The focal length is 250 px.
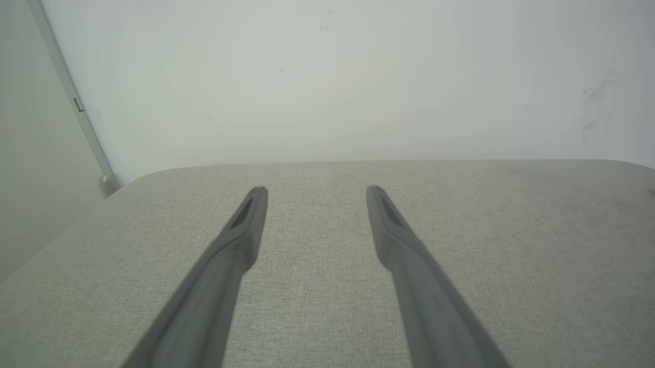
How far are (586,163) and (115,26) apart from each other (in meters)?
1.104

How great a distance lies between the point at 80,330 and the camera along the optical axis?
21.0 cm

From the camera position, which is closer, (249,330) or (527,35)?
(249,330)

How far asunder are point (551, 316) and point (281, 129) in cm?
64.1

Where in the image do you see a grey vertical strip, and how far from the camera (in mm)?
(77, 102), 657 mm

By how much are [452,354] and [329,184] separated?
37.4cm

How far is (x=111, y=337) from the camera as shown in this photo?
8.15 inches

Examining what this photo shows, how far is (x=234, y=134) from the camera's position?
71.2 cm

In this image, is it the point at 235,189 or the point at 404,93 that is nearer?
the point at 235,189

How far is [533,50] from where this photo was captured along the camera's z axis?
59.4 centimetres

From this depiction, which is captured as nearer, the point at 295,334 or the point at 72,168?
the point at 295,334

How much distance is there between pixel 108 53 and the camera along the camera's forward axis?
1.999ft

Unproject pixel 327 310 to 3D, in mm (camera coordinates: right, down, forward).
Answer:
(0, 122, 225)

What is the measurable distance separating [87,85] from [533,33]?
3.790ft

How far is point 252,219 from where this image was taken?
0.088 m

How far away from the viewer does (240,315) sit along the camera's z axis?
224 mm

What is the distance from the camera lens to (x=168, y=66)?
0.626 metres

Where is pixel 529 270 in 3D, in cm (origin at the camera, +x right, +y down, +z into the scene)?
(21.0, 9.9, 25.2)
